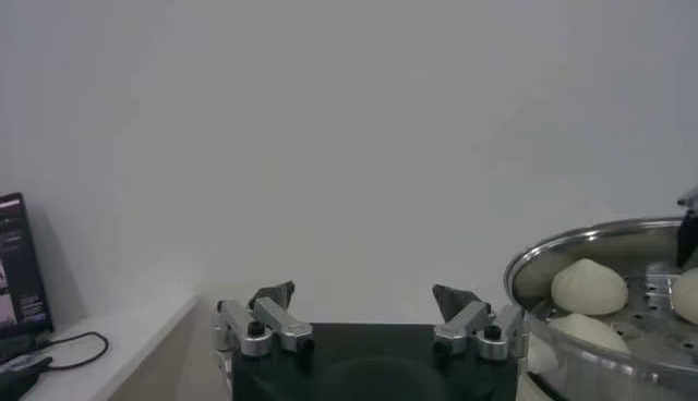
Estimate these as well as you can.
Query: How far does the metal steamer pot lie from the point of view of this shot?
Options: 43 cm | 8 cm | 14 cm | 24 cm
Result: 24 cm
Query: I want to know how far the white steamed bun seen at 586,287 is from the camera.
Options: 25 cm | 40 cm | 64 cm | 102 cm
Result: 40 cm
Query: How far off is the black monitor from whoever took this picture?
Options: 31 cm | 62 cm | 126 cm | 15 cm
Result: 62 cm
